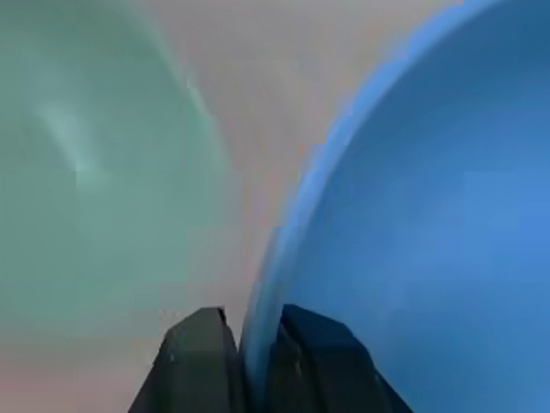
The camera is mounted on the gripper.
Which one is more in the foreground, the spot at column 454, row 14 or the spot at column 44, row 102?
The closer one is the spot at column 454, row 14.

Check if the spot at column 524, row 206 is closer to camera than the spot at column 305, row 208. Write 1 for yes and 0 for no.
0

how far away is the spot at column 51, row 177 from the camera in this shot
Answer in mm. A rough figure will do.
It's about 264 mm away.

What's the depth of the spot at column 305, row 401 in this frame, in mm? A rough figure will do.
About 72 mm from the camera.

Between the spot at column 44, row 102 and the spot at column 51, row 177, what's the distance, in mm? A rough figure will do.
Straight line: 38 mm.

How far does the spot at column 417, row 61 lie from the point of view of this shot, in mm? A rough figure will do.
It's roughly 86 mm from the lens.

What distance separates the spot at column 305, row 401 from the spot at column 305, row 208, in mm? A rough figure will do.
About 23 mm, straight-line.

